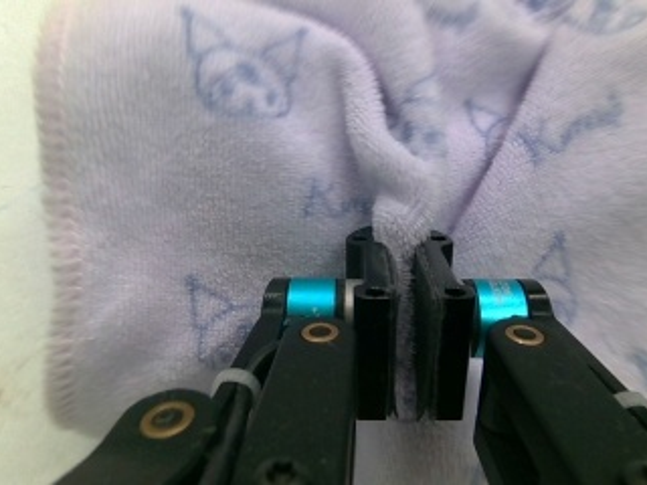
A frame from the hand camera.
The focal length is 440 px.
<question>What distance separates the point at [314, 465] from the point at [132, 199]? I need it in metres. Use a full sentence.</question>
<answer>The straight-line distance between the point at [314, 465] and the point at [132, 199] is 0.097m.</answer>
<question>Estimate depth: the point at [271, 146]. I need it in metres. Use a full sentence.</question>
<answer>The picture puts the point at [271, 146] at a depth of 0.124m.</answer>
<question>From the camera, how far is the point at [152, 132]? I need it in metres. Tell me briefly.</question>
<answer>The point at [152, 132] appears at a camera distance of 0.122m.</answer>
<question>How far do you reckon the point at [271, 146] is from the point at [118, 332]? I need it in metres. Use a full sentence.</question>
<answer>The vector from the point at [271, 146] to the point at [118, 332] has a length of 0.062m.</answer>
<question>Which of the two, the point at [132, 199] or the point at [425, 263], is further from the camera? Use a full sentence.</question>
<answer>Of the point at [132, 199] and the point at [425, 263], the one with the larger depth is the point at [132, 199].</answer>
